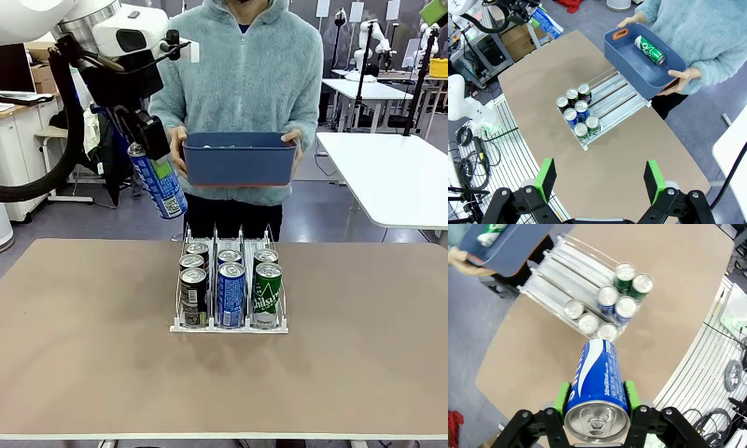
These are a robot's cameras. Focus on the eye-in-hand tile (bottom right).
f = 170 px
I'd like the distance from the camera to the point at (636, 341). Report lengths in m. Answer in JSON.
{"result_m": 0.522}
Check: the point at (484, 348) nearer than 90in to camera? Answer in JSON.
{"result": true}
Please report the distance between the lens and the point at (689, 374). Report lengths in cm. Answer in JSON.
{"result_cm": 63.1}
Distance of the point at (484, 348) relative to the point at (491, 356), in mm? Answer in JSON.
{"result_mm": 1219}
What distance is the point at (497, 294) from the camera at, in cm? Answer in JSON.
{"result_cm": 142.4}
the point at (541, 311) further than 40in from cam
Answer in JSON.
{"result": false}
